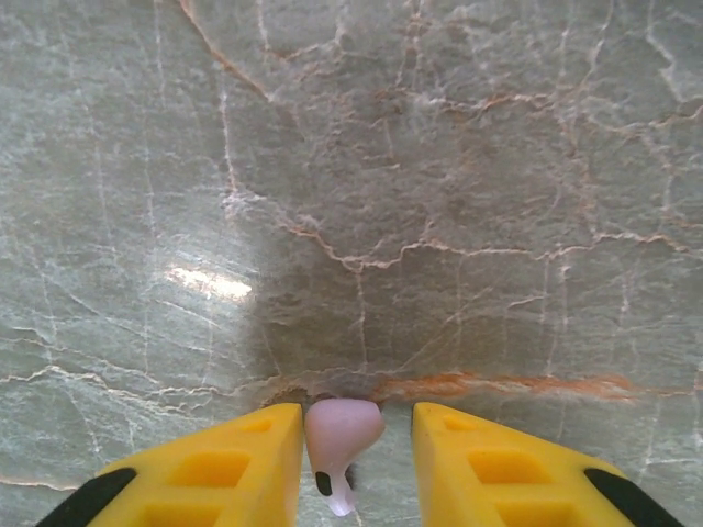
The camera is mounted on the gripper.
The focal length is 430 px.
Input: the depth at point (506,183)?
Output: roughly 0.076 meters
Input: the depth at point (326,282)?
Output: roughly 0.086 meters
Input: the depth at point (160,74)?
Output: roughly 0.076 meters
